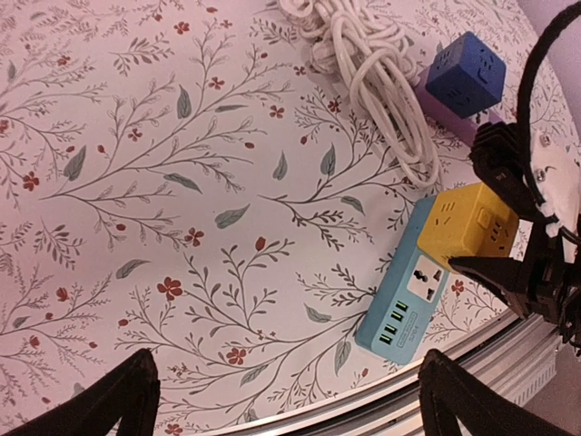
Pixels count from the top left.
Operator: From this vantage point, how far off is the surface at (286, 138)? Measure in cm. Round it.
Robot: 27 centimetres
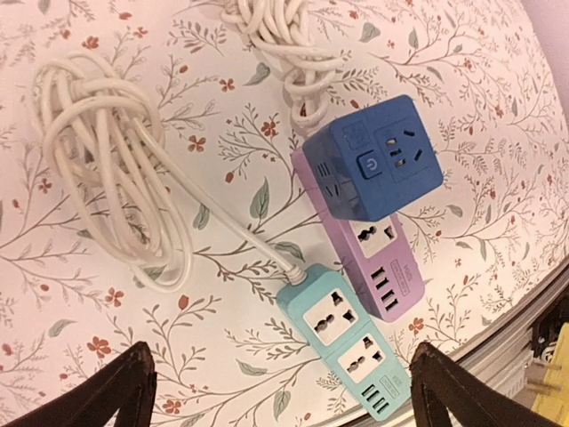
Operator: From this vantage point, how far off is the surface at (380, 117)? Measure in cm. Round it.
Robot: 16 centimetres
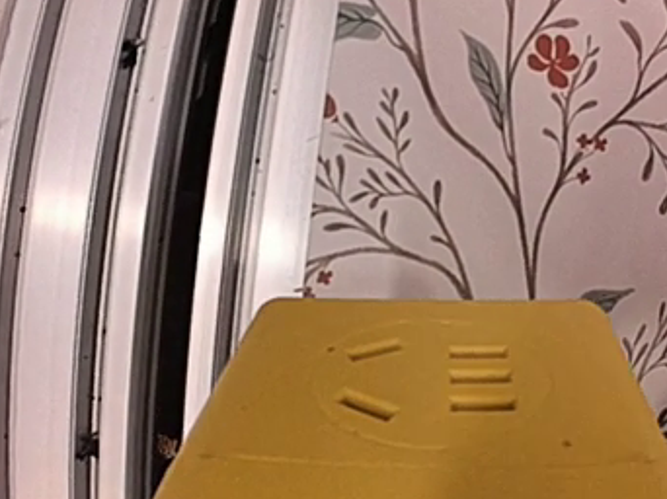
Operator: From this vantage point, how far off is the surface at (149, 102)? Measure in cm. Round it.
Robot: 19 centimetres
